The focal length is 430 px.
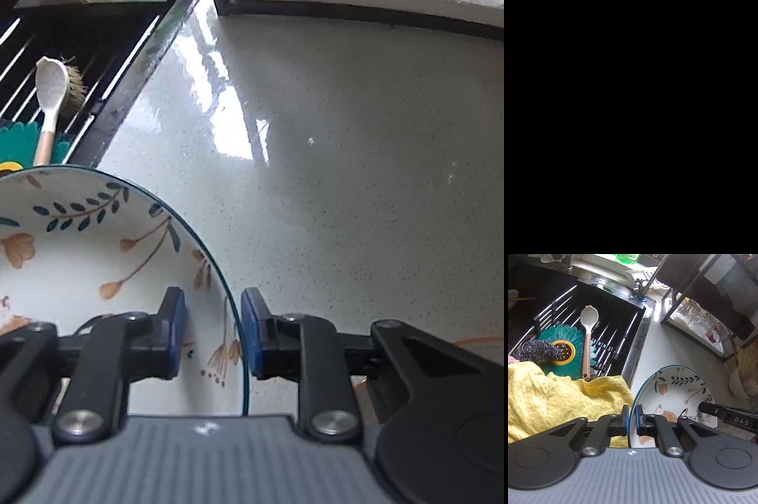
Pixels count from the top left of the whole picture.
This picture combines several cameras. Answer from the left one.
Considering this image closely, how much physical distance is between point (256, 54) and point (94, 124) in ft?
0.439

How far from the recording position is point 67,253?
17.5 cm

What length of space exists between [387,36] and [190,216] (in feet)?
0.662

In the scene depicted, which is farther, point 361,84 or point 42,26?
point 42,26

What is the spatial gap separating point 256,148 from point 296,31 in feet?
0.376

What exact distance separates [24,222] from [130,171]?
114mm

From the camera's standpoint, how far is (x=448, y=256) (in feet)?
0.730

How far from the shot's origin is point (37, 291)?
0.176m

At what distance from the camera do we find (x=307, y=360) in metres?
0.080

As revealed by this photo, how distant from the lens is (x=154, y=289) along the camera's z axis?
167 millimetres

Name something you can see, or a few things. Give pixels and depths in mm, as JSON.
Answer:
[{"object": "plate", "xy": [62, 253], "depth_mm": 176}, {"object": "pale speckled counter", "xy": [348, 183], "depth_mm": 249}]

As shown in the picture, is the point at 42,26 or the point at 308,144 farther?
the point at 42,26

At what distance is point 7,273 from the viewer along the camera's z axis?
175 mm

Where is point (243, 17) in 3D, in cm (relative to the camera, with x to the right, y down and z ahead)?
(-0.4, -19.2, 32.0)

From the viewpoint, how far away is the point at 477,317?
0.207 m

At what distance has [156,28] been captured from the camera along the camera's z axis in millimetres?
354

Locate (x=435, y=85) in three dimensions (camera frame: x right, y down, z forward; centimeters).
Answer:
(13.0, -11.0, 26.5)

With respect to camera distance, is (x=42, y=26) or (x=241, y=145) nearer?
(x=241, y=145)
